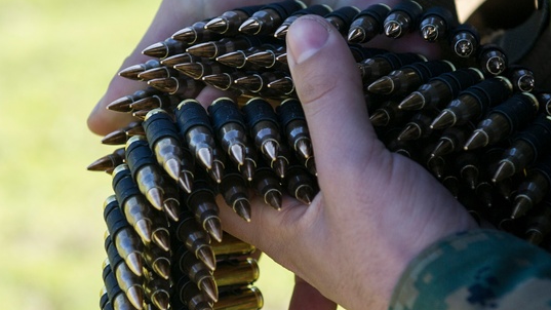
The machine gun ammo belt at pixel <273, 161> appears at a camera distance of 28 inches.
